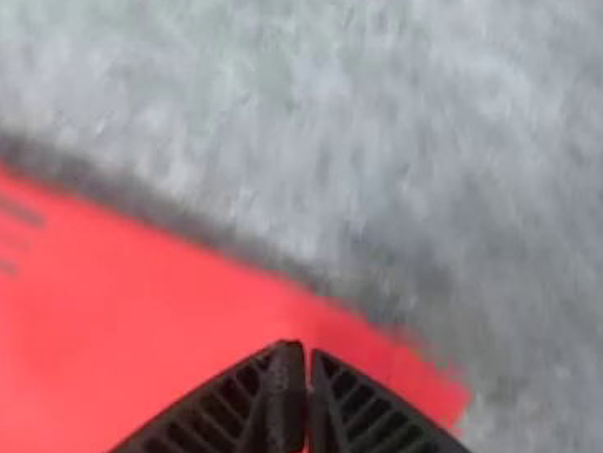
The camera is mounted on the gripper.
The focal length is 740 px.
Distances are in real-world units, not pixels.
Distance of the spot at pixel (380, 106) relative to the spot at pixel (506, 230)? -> About 3.4 centimetres.
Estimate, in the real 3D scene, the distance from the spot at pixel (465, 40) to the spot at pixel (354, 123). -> About 2.5 centimetres.
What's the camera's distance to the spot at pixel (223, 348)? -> About 13.9 centimetres.
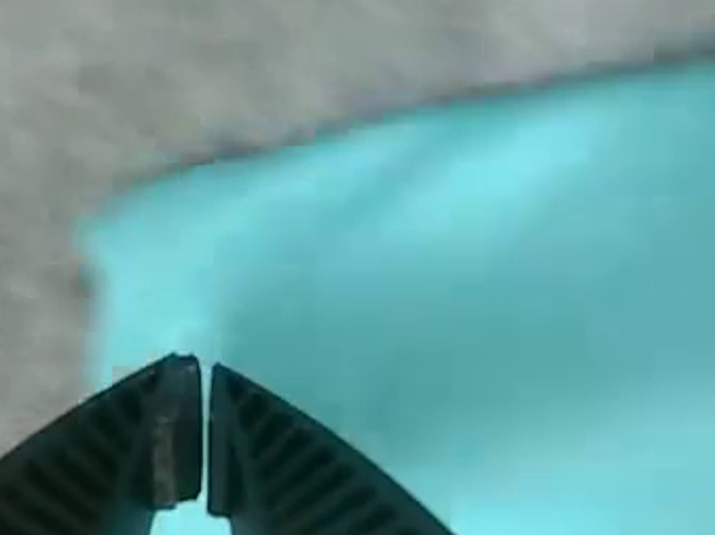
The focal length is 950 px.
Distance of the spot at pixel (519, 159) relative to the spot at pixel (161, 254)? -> About 5.4 centimetres.
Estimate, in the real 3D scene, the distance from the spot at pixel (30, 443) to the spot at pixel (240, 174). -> About 5.0 centimetres.
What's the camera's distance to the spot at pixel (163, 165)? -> About 14.1 centimetres.
